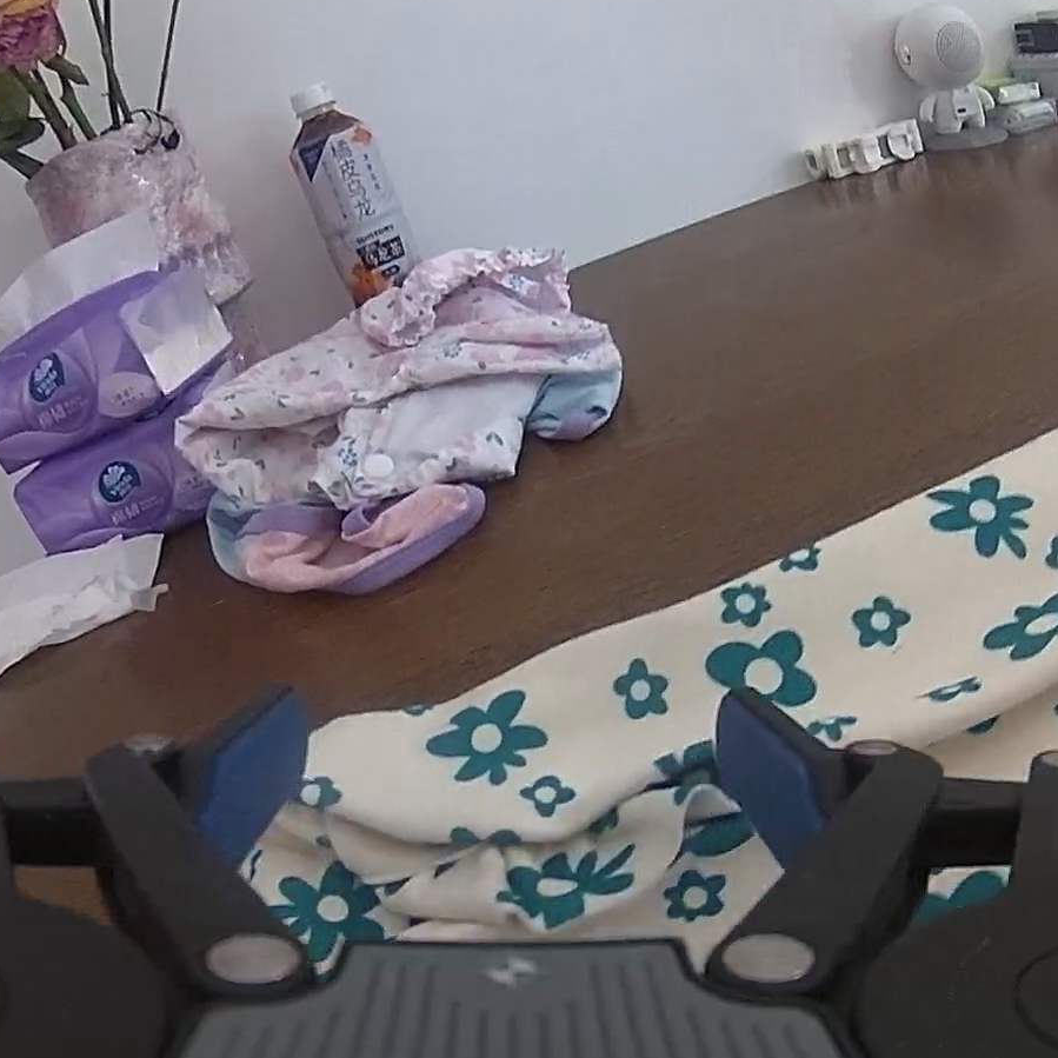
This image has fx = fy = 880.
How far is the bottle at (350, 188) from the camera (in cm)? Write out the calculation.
Physical size ≈ 6.1 cm
Opposite edges: (310, 205), (388, 173)
Size in the image = √((388 - 310)² + (205 - 173)²) = 84 px
Depth = focal length × physical size / size in the image = 880 × 6.1 / 84 = 63.9 cm
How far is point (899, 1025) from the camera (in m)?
0.05
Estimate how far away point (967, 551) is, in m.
0.21
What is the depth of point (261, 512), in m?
0.39
